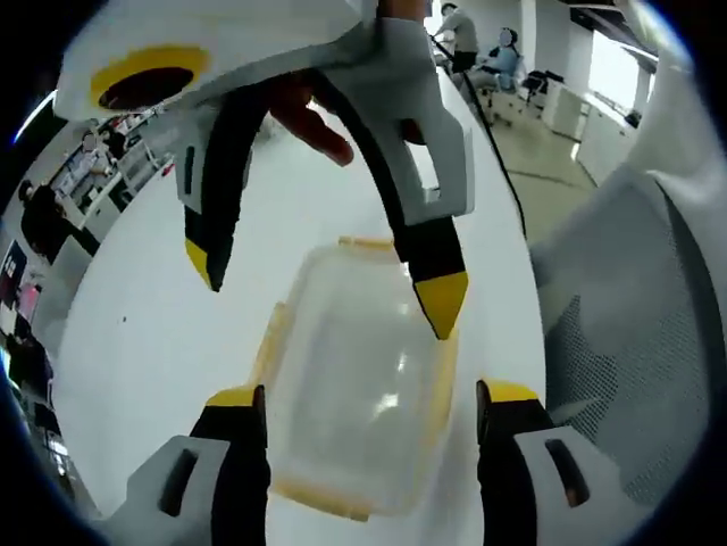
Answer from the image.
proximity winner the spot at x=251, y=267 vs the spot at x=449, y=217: The spot at x=449, y=217
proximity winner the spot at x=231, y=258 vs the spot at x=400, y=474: The spot at x=400, y=474
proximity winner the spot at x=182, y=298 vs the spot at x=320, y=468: The spot at x=320, y=468
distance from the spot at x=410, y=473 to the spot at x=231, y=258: 31 cm
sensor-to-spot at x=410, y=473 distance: 14 cm
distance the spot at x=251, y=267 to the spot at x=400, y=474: 27 cm
